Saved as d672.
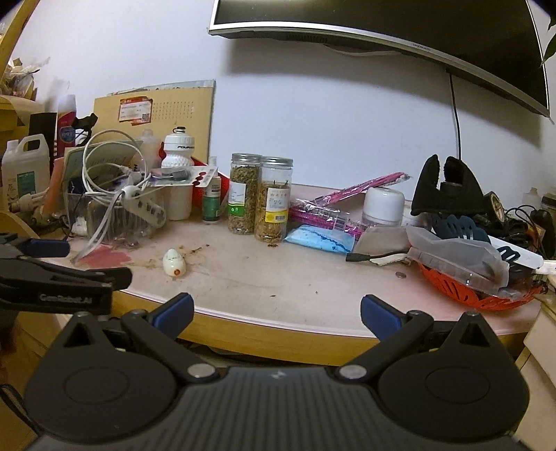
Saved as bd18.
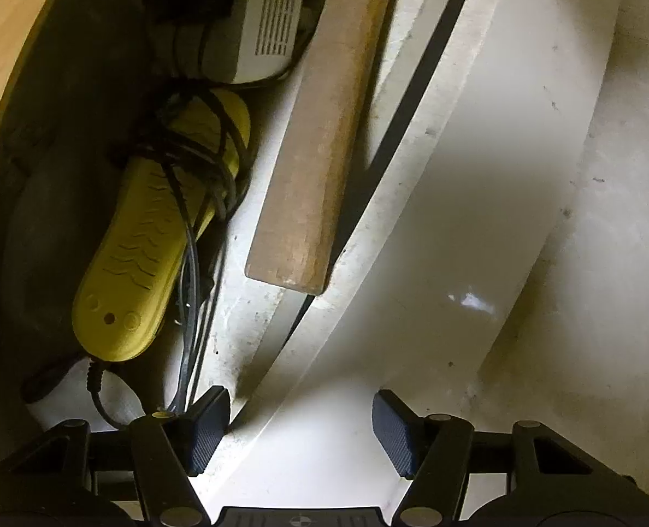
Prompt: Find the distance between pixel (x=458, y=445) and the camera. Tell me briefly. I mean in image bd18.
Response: The estimated depth of pixel (x=458, y=445) from the camera is 3 inches.

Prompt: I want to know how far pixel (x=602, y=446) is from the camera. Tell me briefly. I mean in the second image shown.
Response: From the lens, pixel (x=602, y=446) is about 4 inches away.

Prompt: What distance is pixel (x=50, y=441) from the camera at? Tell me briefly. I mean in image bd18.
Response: The distance between the lens and pixel (x=50, y=441) is 3 inches.

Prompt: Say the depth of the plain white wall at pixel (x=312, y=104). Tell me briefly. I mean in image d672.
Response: The z-distance from the camera to the plain white wall at pixel (x=312, y=104) is 22 inches.

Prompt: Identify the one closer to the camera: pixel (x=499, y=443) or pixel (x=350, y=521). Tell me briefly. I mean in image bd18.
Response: The nearer to the camera, of pixel (x=499, y=443) and pixel (x=350, y=521), is pixel (x=350, y=521).

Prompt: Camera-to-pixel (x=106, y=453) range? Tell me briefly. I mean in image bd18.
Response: Measured from the camera, pixel (x=106, y=453) is 3 inches away.

